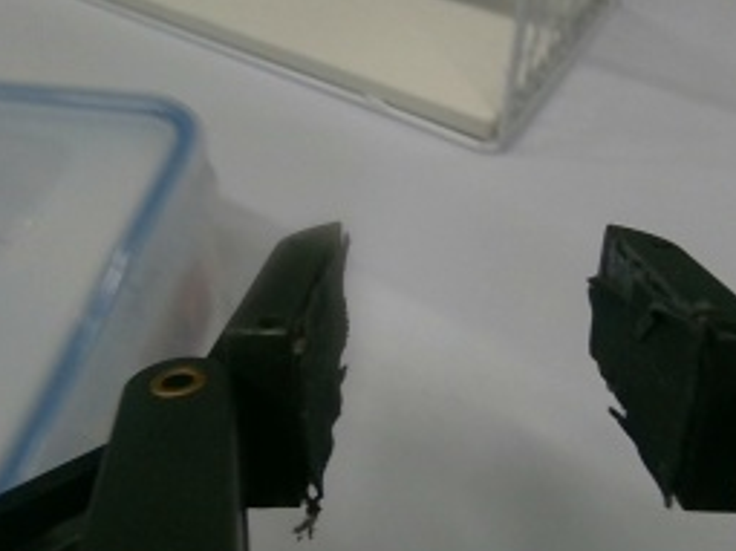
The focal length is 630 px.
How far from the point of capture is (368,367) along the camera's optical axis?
0.644ft

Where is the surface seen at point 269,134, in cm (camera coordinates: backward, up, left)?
(-26.6, 6.0, 4.1)

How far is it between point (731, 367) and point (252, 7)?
29.4 cm

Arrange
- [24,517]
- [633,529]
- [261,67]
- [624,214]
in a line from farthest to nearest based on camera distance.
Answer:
[261,67], [624,214], [633,529], [24,517]

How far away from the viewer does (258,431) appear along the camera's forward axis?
0.077 m

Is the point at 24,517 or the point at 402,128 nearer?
the point at 24,517

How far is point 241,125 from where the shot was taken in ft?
0.886

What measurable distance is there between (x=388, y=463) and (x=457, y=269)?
2.88 inches

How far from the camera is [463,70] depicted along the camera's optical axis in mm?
270

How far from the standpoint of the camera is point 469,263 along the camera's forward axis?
0.221m

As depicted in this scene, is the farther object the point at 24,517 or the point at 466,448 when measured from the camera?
the point at 466,448

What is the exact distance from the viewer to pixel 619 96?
278 mm

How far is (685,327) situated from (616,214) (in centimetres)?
17.2

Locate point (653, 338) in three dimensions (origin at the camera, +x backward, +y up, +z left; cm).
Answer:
(-8.2, -0.9, -3.8)

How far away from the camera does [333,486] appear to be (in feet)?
0.571

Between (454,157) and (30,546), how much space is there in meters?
0.216

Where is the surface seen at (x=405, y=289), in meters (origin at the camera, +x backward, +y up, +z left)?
(-0.214, -0.005, -0.013)

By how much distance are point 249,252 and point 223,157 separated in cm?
5.4

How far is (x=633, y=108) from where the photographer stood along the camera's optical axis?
0.273 meters

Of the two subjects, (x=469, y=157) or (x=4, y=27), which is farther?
(x=4, y=27)

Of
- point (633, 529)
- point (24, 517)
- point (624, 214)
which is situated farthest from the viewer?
point (624, 214)

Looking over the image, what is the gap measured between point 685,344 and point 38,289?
20.3 centimetres

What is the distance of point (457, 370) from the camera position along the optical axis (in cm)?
19.4
